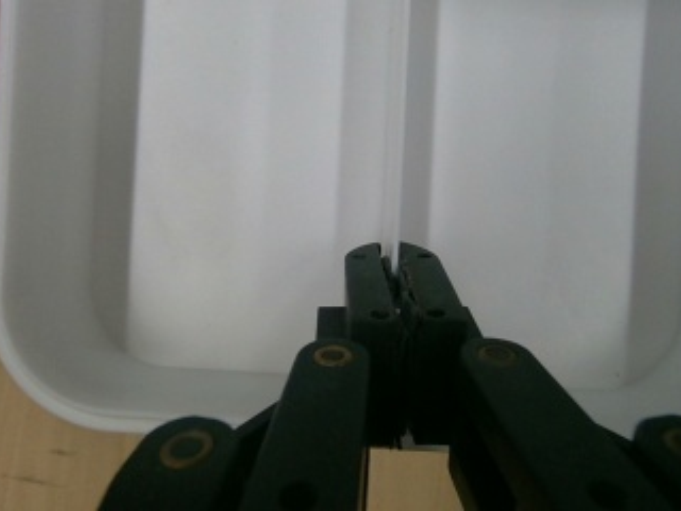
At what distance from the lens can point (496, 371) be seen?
0.071 m

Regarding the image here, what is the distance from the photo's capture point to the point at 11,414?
0.945 ft

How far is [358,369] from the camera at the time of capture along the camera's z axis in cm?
7.2

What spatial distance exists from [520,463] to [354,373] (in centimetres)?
2.6

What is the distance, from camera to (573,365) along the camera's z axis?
0.188 m

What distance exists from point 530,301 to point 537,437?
14.3 centimetres

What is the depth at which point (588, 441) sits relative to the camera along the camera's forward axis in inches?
2.22

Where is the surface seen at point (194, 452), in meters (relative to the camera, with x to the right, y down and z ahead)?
(-0.018, 0.024, 0.057)

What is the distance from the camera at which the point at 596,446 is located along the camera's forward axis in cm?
5.5

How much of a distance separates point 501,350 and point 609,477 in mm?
27

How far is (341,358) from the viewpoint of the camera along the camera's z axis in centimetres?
7.6

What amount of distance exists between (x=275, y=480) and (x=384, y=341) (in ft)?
0.119

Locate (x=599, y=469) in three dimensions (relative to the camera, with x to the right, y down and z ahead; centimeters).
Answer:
(2.9, 2.4, 5.2)

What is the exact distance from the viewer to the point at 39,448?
28.6 cm

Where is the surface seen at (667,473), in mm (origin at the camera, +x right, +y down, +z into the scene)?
(39, 26, 55)

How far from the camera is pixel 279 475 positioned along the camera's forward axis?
5.2 cm
